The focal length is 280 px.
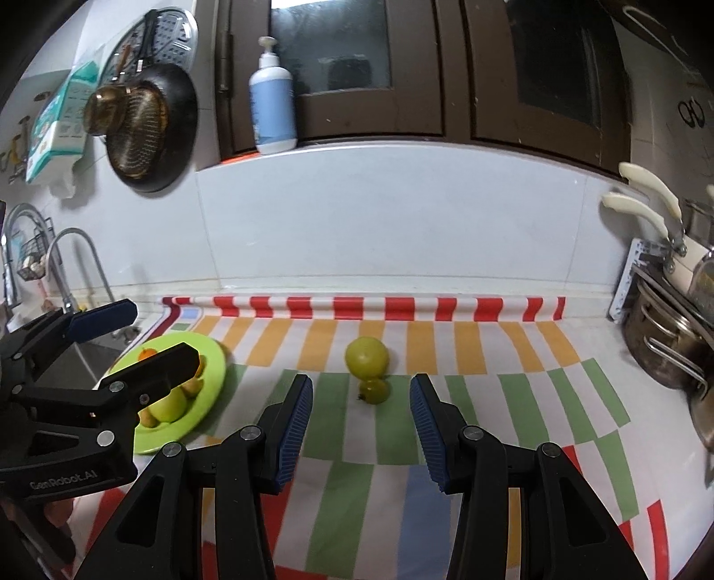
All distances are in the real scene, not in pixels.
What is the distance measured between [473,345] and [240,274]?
37.3cm

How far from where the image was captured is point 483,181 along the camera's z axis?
30.9 centimetres

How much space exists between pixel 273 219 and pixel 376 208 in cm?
14.7

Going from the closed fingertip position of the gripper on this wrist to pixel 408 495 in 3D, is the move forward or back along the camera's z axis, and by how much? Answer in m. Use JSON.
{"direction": "forward", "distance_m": 0.061}

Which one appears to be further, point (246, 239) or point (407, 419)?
point (246, 239)

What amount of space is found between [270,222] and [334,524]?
14.74 inches

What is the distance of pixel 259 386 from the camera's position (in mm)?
305

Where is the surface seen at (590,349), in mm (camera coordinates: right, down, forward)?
(337, 62, 298)

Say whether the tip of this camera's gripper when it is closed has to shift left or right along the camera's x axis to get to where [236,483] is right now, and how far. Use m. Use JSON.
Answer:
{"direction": "left", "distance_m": 0.033}

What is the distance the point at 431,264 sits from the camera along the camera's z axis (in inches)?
15.08

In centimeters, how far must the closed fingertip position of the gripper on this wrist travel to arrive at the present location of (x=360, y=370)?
16.6

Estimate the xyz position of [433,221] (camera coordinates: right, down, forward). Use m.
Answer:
(0.097, -0.115, 0.349)

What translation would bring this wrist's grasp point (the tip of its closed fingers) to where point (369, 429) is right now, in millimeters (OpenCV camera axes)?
(7, 84, 125)

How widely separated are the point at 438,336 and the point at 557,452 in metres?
0.315

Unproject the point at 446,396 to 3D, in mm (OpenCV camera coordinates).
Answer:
(93, 98, 281)

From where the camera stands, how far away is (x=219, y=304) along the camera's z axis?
424 mm

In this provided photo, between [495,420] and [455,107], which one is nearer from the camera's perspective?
[495,420]

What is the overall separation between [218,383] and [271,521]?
0.171 m

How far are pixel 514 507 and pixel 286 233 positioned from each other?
0.425 m

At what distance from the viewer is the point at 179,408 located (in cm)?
23.9

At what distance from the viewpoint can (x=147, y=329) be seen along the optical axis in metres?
0.416

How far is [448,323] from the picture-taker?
0.393m

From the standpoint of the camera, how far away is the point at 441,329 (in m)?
0.383

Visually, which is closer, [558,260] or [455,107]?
[455,107]

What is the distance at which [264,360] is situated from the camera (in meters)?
0.344
